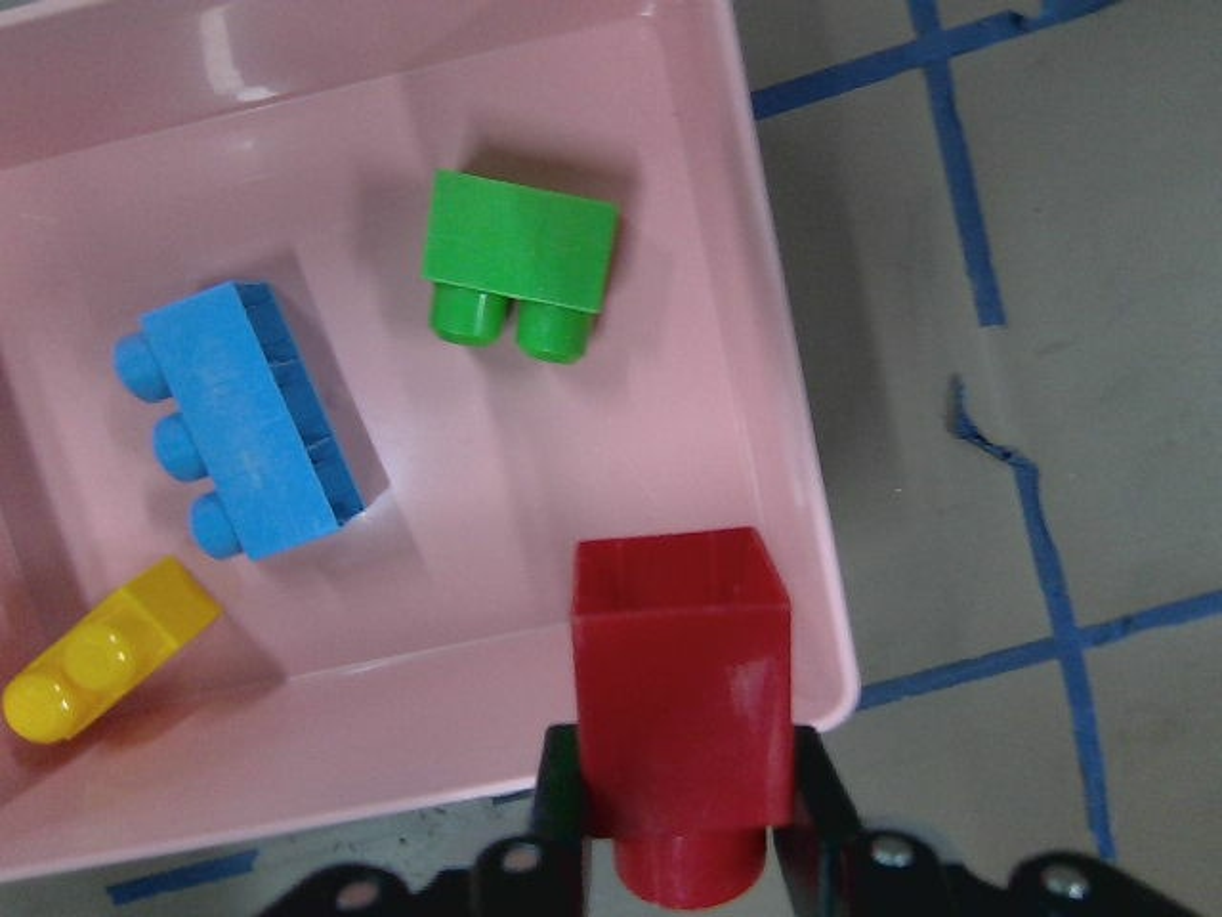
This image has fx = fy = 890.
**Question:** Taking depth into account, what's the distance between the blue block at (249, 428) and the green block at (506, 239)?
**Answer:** 113 millimeters

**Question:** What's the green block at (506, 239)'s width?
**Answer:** 61 millimeters

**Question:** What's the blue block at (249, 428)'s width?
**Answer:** 59 millimeters

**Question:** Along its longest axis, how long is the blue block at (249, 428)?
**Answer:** 93 millimeters

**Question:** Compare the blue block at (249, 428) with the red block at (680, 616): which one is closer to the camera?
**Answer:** the red block

